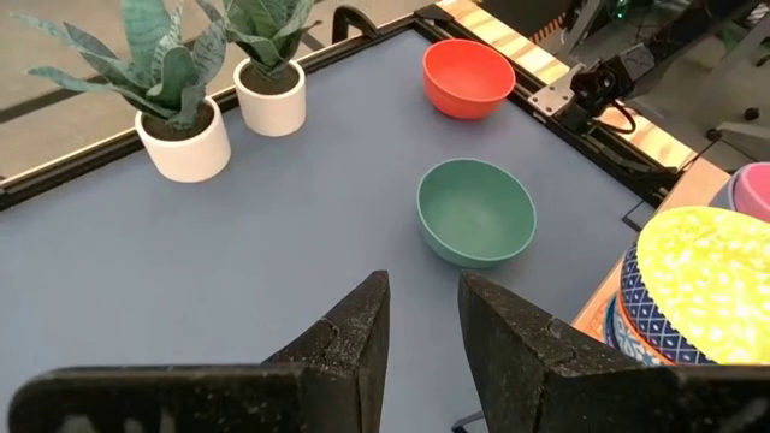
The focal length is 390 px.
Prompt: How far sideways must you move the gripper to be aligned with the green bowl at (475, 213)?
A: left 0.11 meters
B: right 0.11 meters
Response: B

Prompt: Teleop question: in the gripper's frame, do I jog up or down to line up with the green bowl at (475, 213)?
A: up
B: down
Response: B

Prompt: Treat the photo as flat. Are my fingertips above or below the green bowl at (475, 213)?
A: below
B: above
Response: A

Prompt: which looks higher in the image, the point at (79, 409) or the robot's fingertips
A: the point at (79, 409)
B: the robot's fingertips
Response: B

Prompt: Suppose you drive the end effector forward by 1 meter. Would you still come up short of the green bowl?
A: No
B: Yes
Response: A

